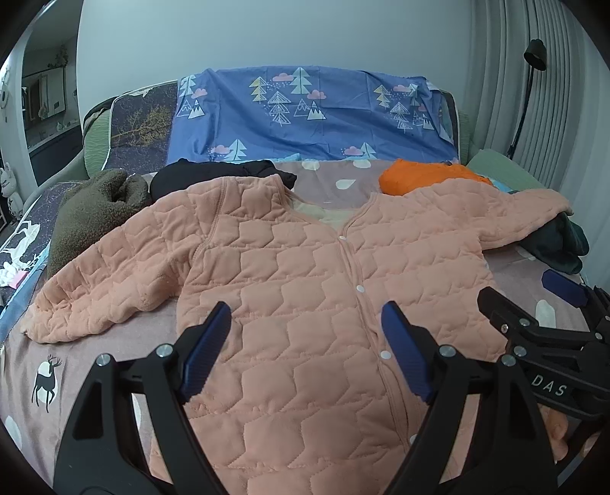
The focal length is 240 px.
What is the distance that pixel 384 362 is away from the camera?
0.186 meters

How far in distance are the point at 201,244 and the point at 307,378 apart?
19.2cm

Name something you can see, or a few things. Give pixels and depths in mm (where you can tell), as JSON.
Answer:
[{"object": "blue tree-print sheet", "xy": [305, 114], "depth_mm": 935}, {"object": "orange garment", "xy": [419, 175], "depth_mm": 499}, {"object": "black garment", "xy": [221, 171]}, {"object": "black lamp", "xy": [530, 76]}, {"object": "peach quilted jacket", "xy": [305, 267], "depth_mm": 277}, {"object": "olive fleece garment", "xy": [95, 213]}]

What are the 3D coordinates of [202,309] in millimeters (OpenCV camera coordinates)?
(-106, 69, 222)

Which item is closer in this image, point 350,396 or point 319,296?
point 350,396

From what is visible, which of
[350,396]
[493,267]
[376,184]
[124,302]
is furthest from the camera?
[376,184]

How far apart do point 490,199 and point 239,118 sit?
98.9 cm

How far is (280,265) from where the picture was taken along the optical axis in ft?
0.901

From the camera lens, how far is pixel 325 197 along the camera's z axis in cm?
63.8

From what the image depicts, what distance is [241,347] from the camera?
0.665 feet

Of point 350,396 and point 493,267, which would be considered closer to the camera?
point 350,396

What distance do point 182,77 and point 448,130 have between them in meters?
1.423

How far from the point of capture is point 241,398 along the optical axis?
0.166m

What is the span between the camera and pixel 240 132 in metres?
0.929

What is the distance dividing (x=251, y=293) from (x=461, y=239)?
0.294 m

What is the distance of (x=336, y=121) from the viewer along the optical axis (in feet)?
3.131

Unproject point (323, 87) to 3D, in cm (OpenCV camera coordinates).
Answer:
(9.0, -71.7, 90.8)

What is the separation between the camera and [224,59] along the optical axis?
85.6cm
